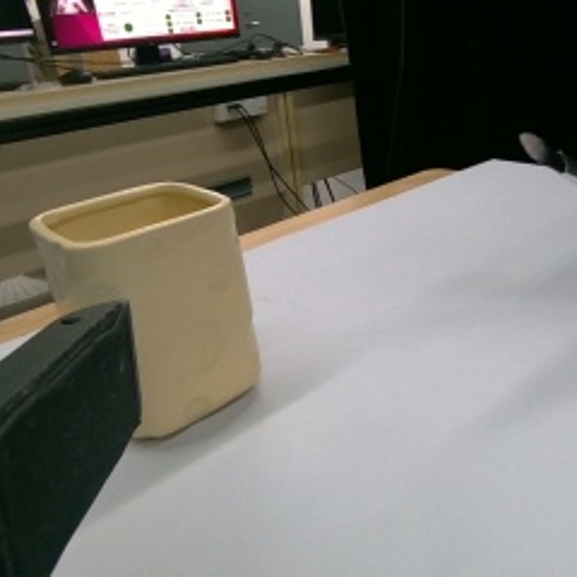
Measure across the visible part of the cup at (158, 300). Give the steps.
Real span ~ 13.0 cm
Edge pixels: (121, 191), (199, 416)
Span in the image = sqrt((199 - 121)**2 + (416 - 191)**2) = 238 px
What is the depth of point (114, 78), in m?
1.513
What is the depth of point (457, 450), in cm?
24.0
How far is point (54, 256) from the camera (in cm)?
23.0
